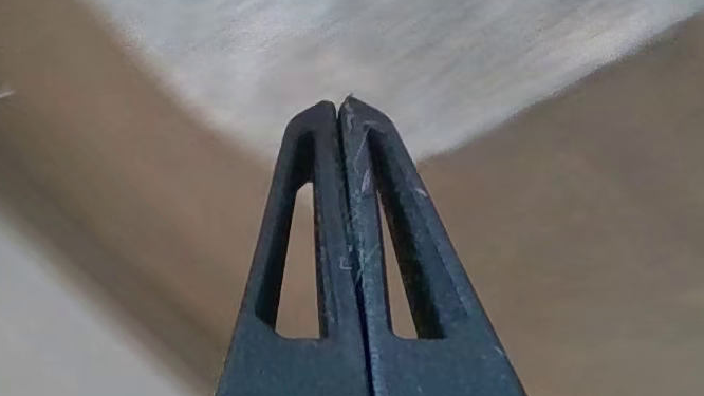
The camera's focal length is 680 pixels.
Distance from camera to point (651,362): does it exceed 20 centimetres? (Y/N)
Y.
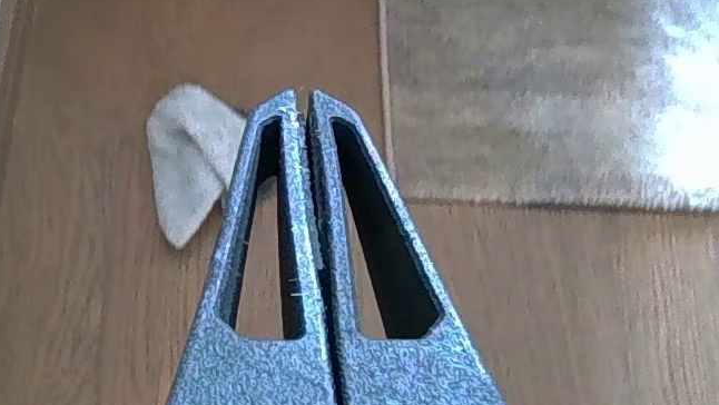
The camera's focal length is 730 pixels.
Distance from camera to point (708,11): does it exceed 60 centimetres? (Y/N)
Y.
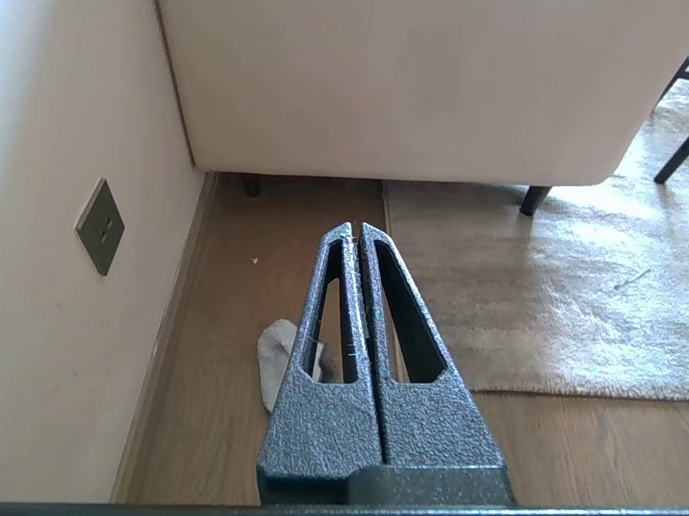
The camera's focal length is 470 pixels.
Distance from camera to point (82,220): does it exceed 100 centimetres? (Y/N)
N.
